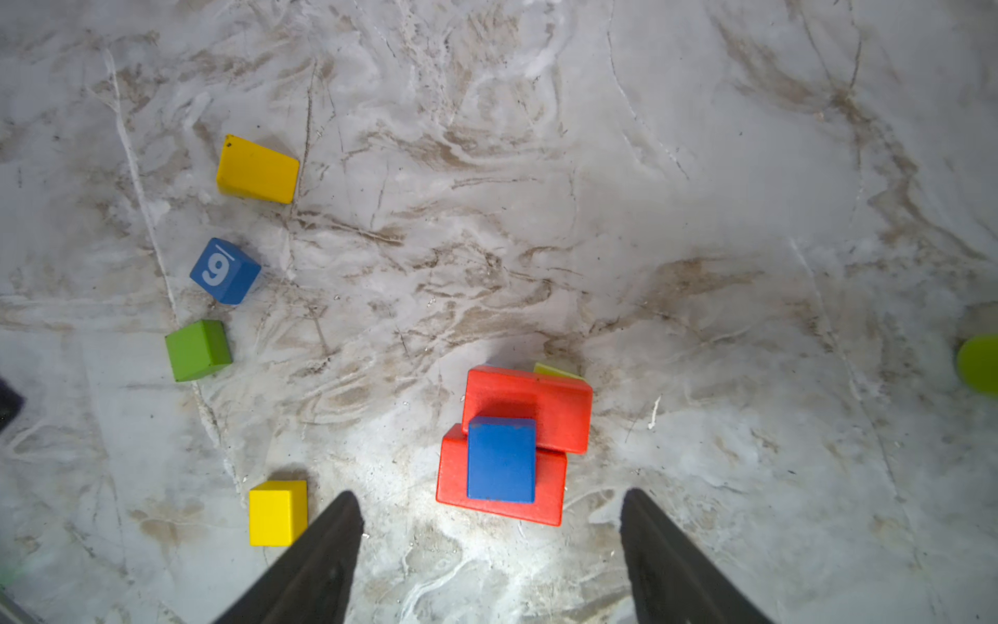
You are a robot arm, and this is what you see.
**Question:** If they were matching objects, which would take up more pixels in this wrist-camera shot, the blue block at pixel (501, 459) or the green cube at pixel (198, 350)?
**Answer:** the blue block

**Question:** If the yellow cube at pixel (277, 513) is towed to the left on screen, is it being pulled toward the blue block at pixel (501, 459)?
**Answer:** no

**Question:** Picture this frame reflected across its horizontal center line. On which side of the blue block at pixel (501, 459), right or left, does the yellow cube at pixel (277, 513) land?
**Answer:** left

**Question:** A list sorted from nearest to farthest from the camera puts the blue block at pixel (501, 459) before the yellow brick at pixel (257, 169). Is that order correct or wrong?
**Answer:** correct

